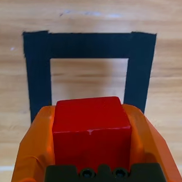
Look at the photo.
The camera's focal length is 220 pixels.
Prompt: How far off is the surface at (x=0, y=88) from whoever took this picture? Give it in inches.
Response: Roughly 7.2 inches from the viewpoint.

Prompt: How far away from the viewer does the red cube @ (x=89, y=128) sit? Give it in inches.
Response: Estimated at 4.4 inches.

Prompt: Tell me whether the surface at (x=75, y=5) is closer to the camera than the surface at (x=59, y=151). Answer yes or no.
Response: no

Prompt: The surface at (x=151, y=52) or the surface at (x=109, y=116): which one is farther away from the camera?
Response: The surface at (x=151, y=52) lies farther out.

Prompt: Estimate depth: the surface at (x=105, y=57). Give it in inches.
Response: 7.1 inches or so.

